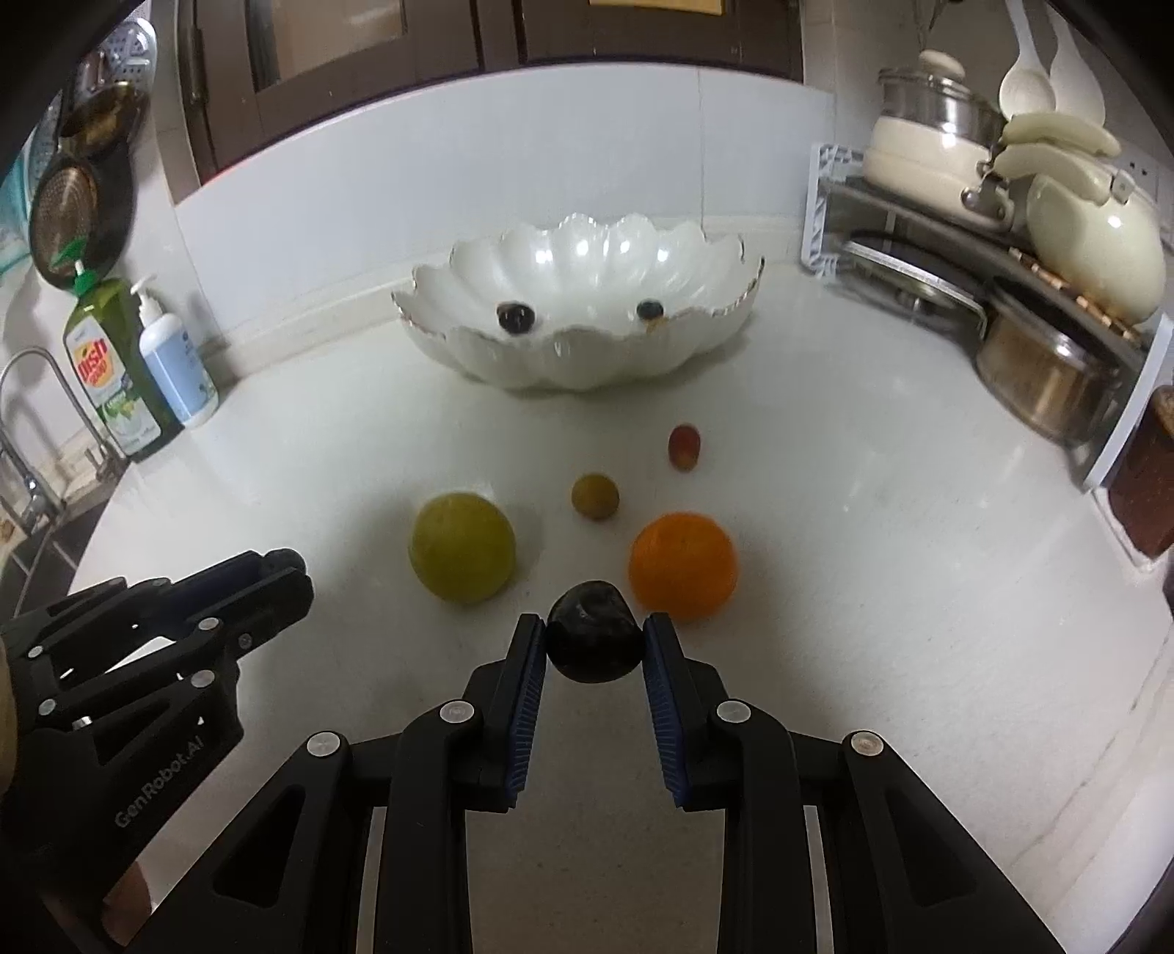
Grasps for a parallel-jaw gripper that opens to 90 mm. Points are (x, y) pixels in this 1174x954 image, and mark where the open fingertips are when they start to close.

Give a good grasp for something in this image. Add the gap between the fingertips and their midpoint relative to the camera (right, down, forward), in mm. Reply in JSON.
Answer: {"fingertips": [[404, 598], [536, 530]], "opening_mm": 69, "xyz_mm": [-56, 27, 198]}

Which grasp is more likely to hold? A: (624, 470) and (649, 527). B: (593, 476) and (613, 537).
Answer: B

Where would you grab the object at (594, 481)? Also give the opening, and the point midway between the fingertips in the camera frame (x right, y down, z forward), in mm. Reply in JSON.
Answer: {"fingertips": [[591, 557], [597, 463]], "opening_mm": 63, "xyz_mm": [1, 0, 227]}

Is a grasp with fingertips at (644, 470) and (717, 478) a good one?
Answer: No

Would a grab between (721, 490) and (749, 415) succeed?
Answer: No

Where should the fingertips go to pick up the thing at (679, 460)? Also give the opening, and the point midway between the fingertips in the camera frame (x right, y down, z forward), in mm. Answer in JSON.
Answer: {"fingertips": [[649, 450], [717, 456]], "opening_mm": 39, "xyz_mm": [50, -29, 250]}

